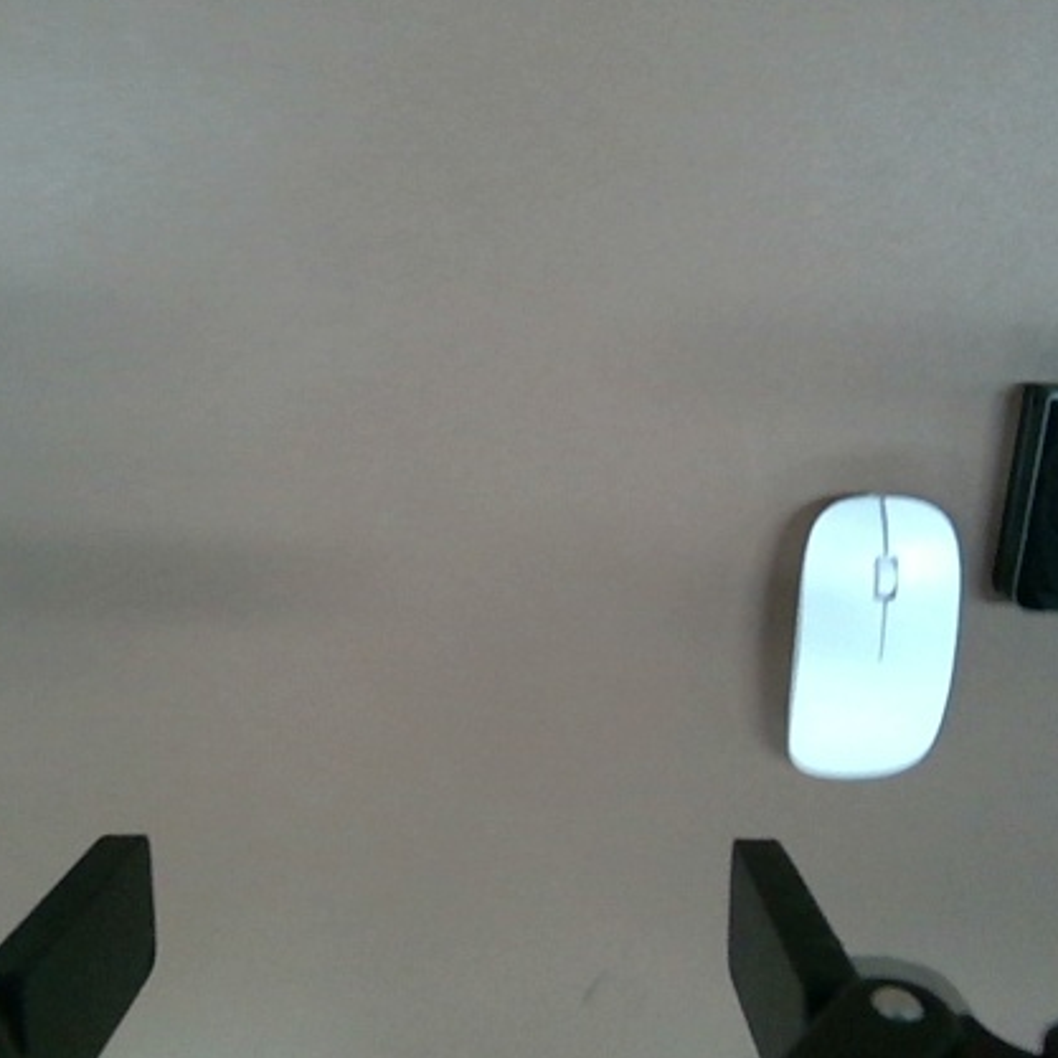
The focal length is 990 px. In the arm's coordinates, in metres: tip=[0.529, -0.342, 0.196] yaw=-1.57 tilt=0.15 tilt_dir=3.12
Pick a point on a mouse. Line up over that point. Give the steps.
Mouse: pixel (881, 584)
Where the gripper would land: (475, 554)
Gap right in the image ≈ 0.144 m
Gap up in the image ≈ -0.007 m
Image right, in the arm's axes = (cos(yaw), sin(yaw)) = (cos(-1.57), sin(-1.57)) = (0.001, -1.000)
Image up, in the arm's axes = (-sin(yaw), cos(yaw)) = (1.000, 0.001)
Move = gap right × image right + gap up × image up = 0.144 × (0.001, -1.000) + (-0.007) × (1.000, 0.001) = (-0.007, -0.144) m
Goal = tip + move = (0.529, -0.342) + (-0.007, -0.144) = (0.522, -0.486) m
Length of the move = √((-0.007)² + (-0.144)²) = 0.144 m
Lined up already (within 0.02 m)? 0.144 ≥ 0.02, so no
